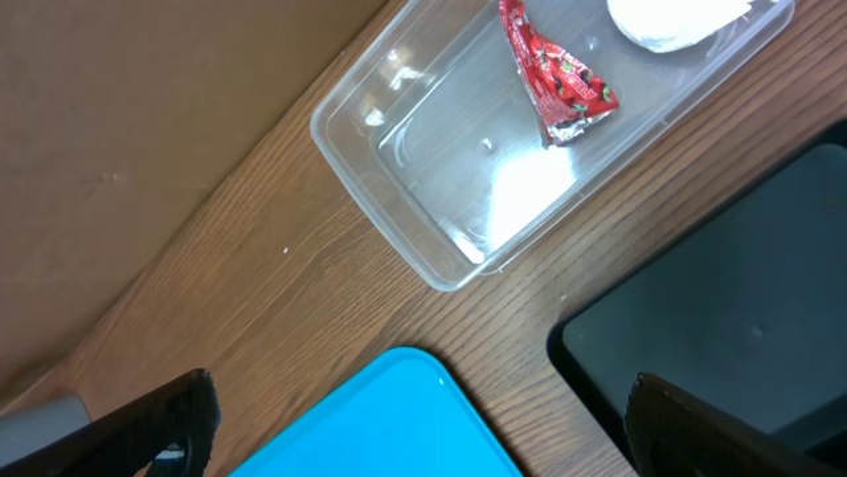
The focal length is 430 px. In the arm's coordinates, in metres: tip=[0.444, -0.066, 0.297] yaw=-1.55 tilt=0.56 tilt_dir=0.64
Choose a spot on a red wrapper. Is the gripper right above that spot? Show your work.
Red wrapper: pixel (575, 100)
Where the gripper would land: (538, 282)
Error right in the image: about 0.031 m
Error up in the image: about 0.152 m
Image right, in the arm's axes = (cos(yaw), sin(yaw)) = (cos(-1.55), sin(-1.55)) = (0.021, -1.000)
Image up, in the arm's axes = (-sin(yaw), cos(yaw)) = (1.000, 0.021)
Move = error right * image right + error up * image up = 0.031 * (0.021, -1.000) + 0.152 * (1.000, 0.021) = (0.153, -0.028) m
New position = tip + move = (0.444, -0.066) + (0.153, -0.028) = (0.597, -0.094) m
Length of the move = sqrt(0.153^2 + (-0.028)^2) = 0.156 m
Lined up (within 0.02 m)? 0.156 >= 0.02, so no
